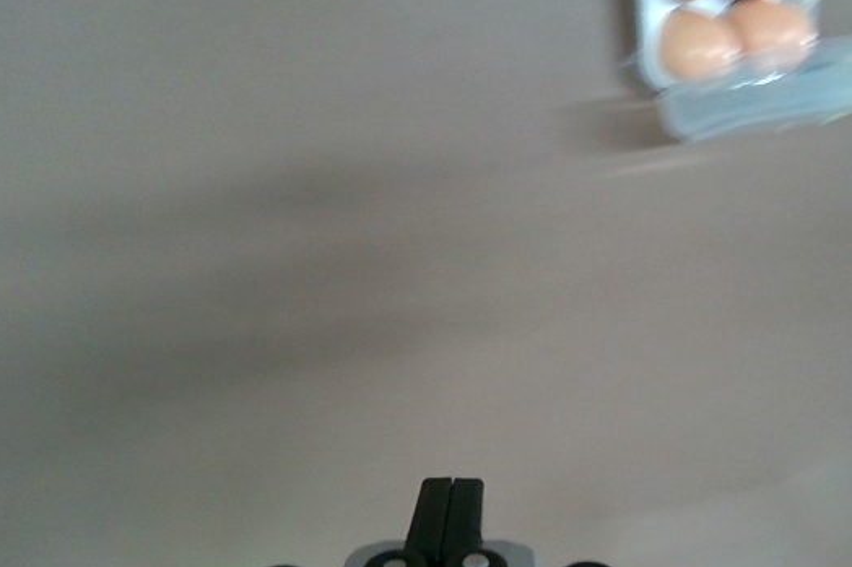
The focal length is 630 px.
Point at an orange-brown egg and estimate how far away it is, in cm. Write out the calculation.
Position in the image: (699, 43)
Opposite edges: (659, 52), (730, 28)
Size in the image = sqrt((730 - 659)^2 + (52 - 28)^2) = 75 px
Real size: about 4.3 cm
Distance from the camera = focal length * real size / size in the image = 630 * 4.3 / 75 = 36.1 cm
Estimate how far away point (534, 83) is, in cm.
39.8
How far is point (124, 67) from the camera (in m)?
0.36
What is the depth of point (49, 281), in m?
0.40
